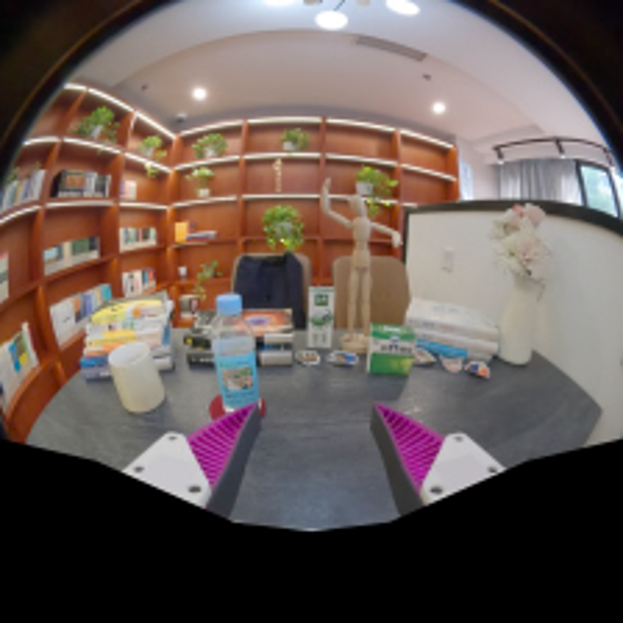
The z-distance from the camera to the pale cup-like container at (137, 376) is 27.2 cm.
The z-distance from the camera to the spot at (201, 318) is 54.8 cm.
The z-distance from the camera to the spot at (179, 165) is 185.5 cm.
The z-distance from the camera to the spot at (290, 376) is 42.0 cm.
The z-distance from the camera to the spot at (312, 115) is 186.7 cm.
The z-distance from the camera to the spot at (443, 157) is 215.7 cm.
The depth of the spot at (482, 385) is 36.2 cm.
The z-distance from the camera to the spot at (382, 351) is 41.3 cm.
